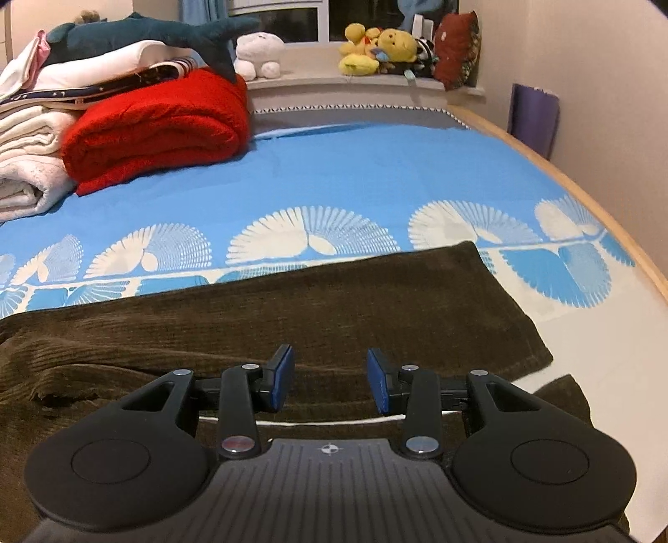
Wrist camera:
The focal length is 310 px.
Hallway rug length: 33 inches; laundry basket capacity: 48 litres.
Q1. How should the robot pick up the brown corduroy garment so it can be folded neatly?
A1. Pinch the edges and lift gently

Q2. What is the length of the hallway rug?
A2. 33 inches

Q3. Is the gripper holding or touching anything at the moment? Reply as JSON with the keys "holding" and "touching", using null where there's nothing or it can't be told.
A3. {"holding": null, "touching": null}

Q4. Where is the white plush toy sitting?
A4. On the windowsill

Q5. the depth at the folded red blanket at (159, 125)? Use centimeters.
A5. about 64.5cm

